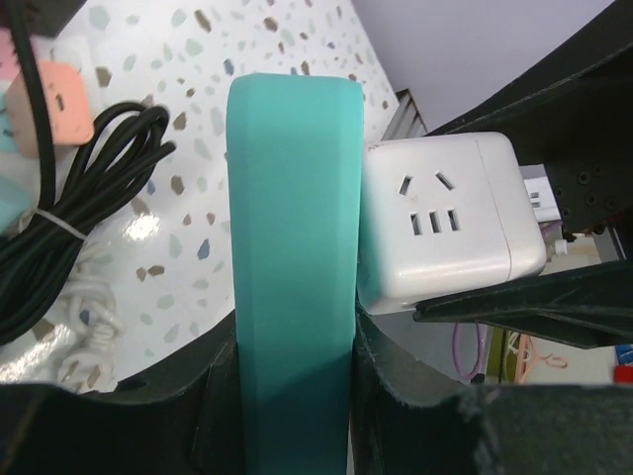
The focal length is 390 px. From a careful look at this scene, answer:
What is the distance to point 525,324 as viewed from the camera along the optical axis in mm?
152

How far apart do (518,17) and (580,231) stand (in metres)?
0.52

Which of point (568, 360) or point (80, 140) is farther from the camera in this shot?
point (568, 360)

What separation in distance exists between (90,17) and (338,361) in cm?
32.7

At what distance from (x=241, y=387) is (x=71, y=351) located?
21.9 cm

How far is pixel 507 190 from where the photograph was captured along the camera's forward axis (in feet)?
0.43

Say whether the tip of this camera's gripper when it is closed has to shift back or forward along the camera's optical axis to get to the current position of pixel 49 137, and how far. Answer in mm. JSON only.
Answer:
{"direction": "forward", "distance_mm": 41}

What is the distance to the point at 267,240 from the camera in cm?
9.0

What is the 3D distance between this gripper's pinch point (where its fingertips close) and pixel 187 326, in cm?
21.2

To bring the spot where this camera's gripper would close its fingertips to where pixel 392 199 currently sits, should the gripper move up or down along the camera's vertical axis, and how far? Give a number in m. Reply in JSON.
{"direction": "up", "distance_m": 0.038}

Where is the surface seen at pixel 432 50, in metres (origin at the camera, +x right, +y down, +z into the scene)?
(0.179, -0.309, 0.624)

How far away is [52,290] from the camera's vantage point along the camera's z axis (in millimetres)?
214

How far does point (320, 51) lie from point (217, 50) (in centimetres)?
17.8

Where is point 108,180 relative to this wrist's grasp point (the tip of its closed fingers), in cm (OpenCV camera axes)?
(-11.6, -5.9, 7.4)

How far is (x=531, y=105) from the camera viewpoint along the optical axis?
13.6cm

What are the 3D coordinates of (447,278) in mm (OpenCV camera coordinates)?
(40, 12, 124)

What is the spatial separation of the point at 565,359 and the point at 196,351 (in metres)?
1.92

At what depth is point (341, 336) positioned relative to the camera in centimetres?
9.7

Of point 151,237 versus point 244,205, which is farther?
point 151,237

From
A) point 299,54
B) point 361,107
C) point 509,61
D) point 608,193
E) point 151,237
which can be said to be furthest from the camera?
point 509,61

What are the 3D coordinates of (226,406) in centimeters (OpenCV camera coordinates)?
(-2.1, 3.7, 8.5)

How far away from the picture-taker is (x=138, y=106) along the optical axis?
0.24 m

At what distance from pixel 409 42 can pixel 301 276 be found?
645 mm

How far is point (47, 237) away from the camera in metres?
0.20

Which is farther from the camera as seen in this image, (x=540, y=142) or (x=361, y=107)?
(x=540, y=142)

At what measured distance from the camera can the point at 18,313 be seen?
0.663 ft

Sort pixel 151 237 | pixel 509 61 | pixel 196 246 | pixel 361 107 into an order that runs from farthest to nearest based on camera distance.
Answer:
1. pixel 509 61
2. pixel 196 246
3. pixel 151 237
4. pixel 361 107
